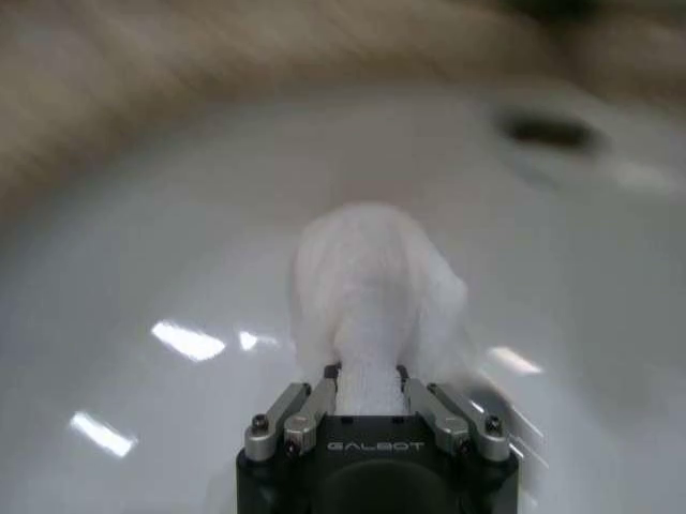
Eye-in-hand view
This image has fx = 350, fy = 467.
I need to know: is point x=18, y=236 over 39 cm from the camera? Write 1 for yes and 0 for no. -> 0
